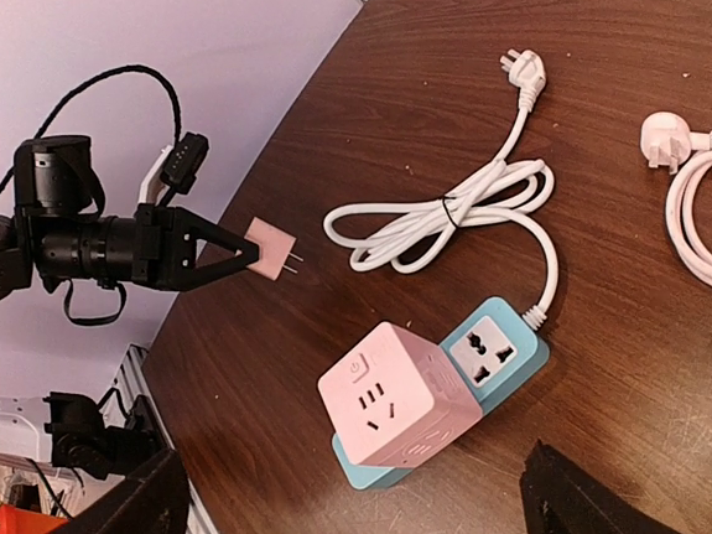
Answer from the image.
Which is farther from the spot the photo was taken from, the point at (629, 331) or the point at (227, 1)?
the point at (227, 1)
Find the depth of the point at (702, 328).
about 19cm
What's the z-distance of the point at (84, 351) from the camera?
about 57cm
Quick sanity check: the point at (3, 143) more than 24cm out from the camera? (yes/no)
yes
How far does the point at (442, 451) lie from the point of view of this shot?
about 27cm
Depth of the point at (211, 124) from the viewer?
about 55cm
